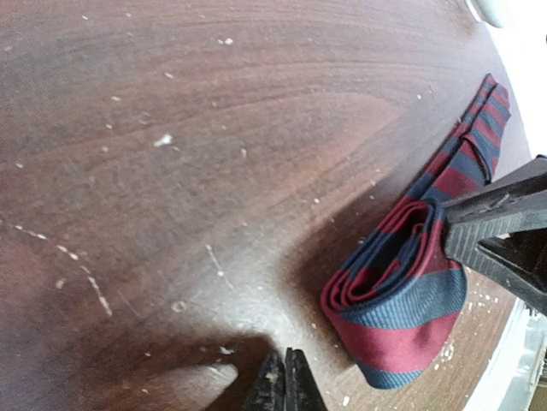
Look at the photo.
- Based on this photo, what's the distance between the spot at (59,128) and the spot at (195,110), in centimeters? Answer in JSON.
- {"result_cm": 4.4}
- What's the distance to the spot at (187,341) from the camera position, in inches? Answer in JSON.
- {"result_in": 3.2}
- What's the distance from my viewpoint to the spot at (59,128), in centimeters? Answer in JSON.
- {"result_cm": 6.4}
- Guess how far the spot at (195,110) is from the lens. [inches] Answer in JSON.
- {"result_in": 3.4}
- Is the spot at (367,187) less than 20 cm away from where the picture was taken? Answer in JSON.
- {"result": true}
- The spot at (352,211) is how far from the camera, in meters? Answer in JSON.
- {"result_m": 0.121}
